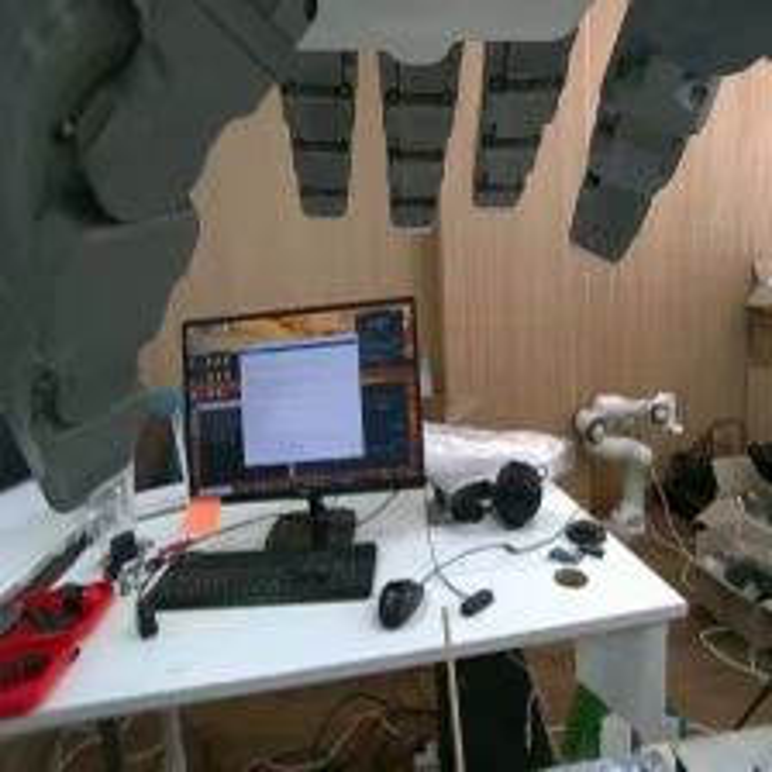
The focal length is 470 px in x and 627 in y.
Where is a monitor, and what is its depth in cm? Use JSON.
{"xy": [308, 404], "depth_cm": 105.3}
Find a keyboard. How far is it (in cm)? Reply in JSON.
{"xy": [194, 580], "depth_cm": 92.4}
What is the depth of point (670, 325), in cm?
266.4
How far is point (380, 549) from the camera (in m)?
1.001
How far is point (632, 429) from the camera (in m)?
2.720
